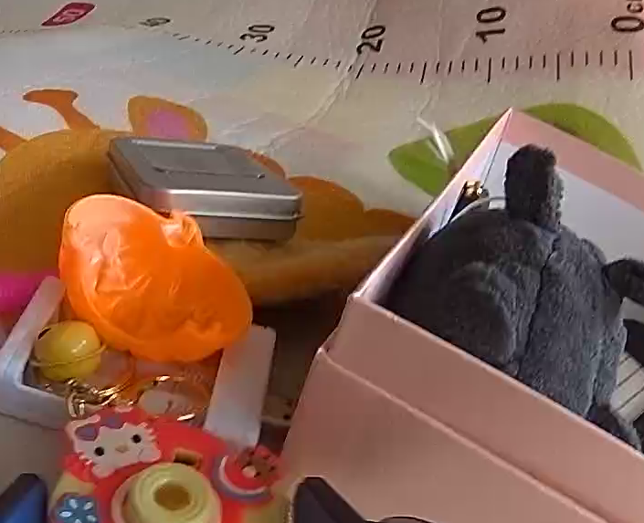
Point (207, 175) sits 0.247 meters from the camera.
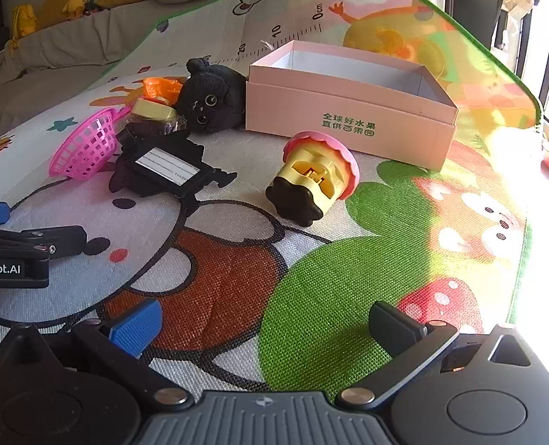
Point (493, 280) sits 0.172 meters from the camera.
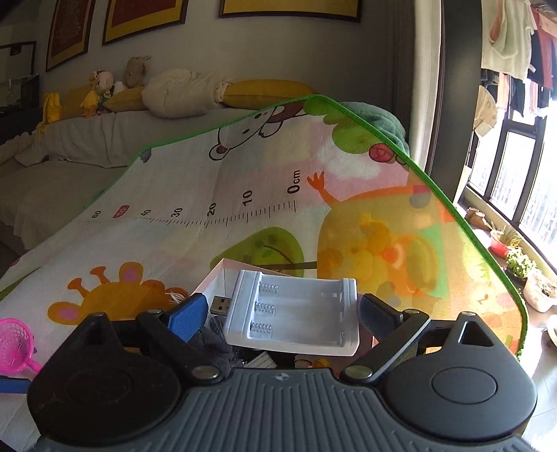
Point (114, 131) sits 1.083 meters from the camera.
